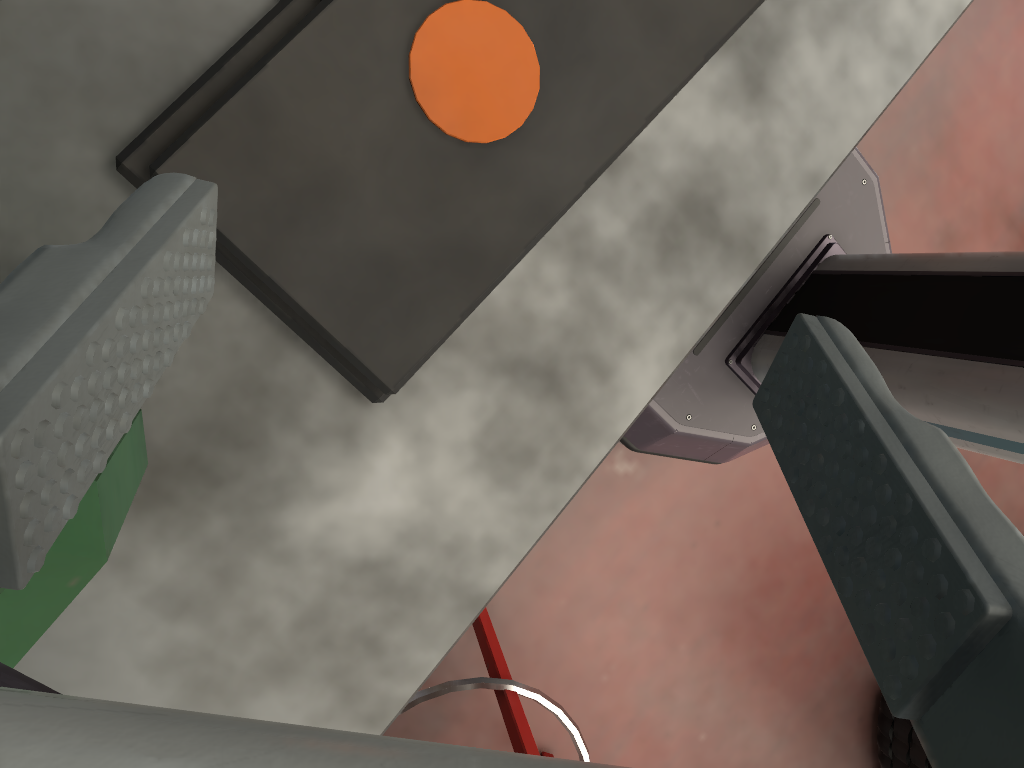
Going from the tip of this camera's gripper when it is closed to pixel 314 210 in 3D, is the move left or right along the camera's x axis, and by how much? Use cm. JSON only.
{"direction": "left", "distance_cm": 6.0}

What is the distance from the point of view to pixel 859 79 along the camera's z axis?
0.324 m

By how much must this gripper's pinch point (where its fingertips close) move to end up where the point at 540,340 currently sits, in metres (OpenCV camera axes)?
(0.011, -0.001, 0.148)

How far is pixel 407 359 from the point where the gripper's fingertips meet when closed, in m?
0.120

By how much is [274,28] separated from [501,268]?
0.331 ft

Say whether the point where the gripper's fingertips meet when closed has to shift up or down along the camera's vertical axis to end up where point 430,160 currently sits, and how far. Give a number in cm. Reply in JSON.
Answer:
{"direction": "up", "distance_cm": 5.7}

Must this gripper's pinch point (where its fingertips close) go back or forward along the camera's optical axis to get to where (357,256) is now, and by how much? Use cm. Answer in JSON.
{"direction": "forward", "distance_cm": 10.5}

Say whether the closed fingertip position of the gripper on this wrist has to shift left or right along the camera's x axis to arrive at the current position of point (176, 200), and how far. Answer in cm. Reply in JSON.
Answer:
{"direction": "left", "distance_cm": 5.2}

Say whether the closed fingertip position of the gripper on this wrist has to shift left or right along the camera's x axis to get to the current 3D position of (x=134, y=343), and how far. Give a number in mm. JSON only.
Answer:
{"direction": "left", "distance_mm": 50}

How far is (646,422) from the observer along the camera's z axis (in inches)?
40.90

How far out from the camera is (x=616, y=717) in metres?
1.363

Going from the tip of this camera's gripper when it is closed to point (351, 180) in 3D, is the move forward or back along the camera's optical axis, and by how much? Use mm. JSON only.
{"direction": "forward", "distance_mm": 101}

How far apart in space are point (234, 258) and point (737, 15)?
0.638ft

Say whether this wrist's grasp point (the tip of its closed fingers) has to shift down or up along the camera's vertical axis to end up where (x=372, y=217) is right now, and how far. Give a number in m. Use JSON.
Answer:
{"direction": "up", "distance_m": 0.038}

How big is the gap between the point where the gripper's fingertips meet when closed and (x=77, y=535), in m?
0.096

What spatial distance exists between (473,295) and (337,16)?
0.094m

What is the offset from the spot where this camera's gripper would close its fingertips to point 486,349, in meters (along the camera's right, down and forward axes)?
(-0.009, 0.002, 0.141)

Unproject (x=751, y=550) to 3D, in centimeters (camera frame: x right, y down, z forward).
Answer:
(42.7, 29.7, 140.9)

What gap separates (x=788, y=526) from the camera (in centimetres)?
142.9

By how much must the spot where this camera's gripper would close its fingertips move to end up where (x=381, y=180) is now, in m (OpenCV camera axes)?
(-0.041, -0.049, 0.104)
